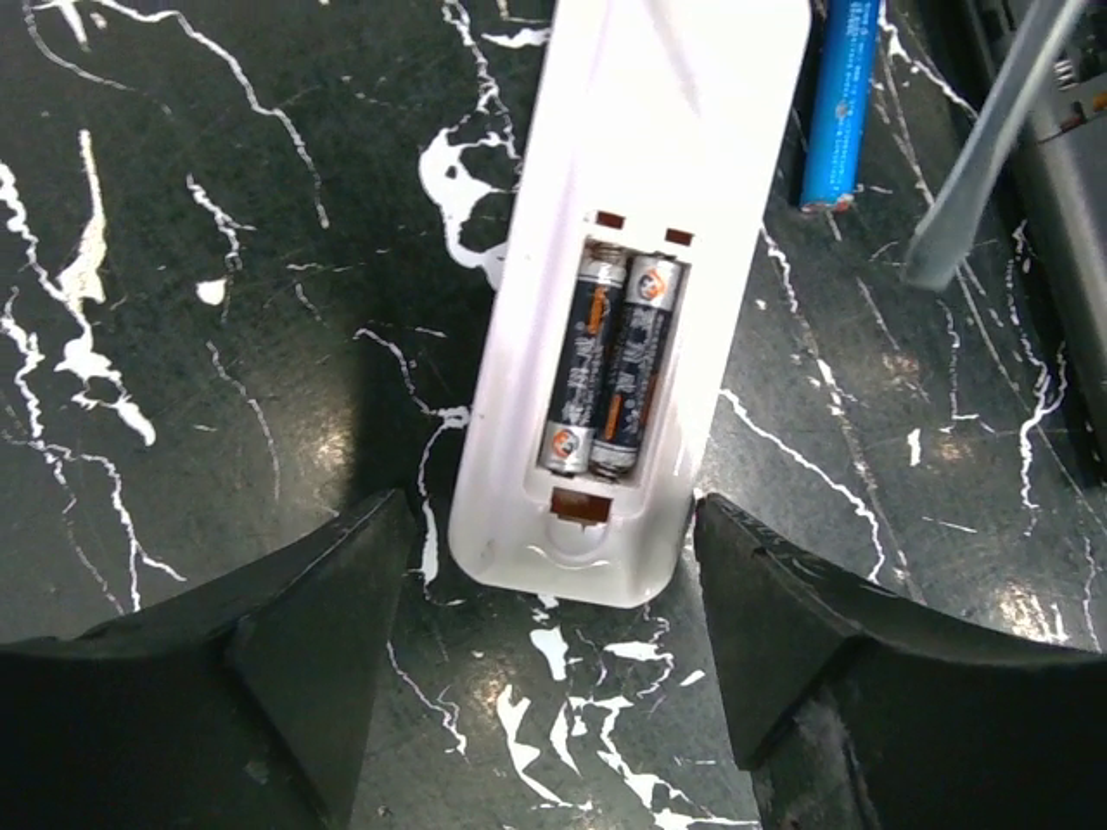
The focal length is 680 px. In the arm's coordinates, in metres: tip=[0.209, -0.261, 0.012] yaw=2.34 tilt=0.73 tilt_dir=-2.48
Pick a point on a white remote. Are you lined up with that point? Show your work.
White remote: at (663, 94)
Going straight down, the gripper lands at: (547, 508)
Error right in the picture ~ 0.020 m
Error up in the picture ~ 0.084 m
Picture right, in the arm's axes = (cos(yaw), sin(yaw)) = (cos(2.34), sin(2.34)) = (-0.696, 0.718)
Picture up, in the arm's axes = (-sin(yaw), cos(yaw)) = (-0.718, -0.696)
Move = error right * picture right + error up * picture up = 0.020 * (-0.696, 0.718) + 0.084 * (-0.718, -0.696) = (-0.074, -0.044) m
New position = tip + move = (0.209, -0.261) + (-0.074, -0.044) = (0.135, -0.305) m
Length of the move = sqrt((-0.074)**2 + (-0.044)**2) = 0.086 m
Lined up (within 0.02 m)? 0.086 >= 0.02, so no
